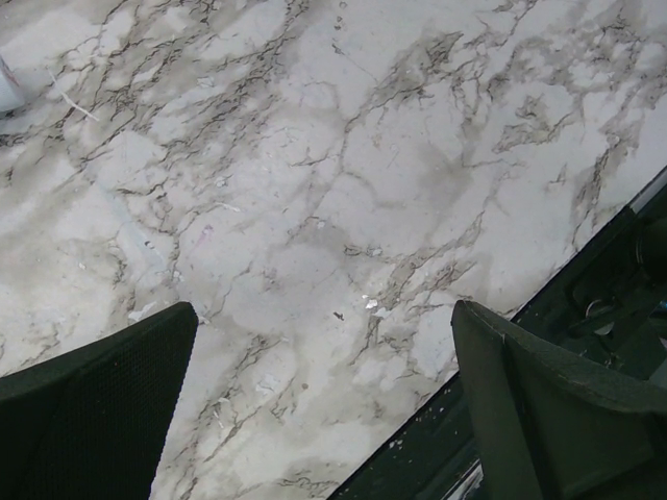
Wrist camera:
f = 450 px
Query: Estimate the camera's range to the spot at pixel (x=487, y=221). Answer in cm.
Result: 35.8 cm
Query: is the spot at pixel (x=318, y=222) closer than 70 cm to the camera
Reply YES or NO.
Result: YES
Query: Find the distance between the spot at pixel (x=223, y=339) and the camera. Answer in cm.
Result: 29.6 cm
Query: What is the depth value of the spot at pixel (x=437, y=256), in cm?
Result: 34.3 cm
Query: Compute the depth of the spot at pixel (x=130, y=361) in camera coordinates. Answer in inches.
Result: 4.1 in
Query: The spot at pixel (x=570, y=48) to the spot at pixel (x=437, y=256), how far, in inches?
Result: 9.2 in
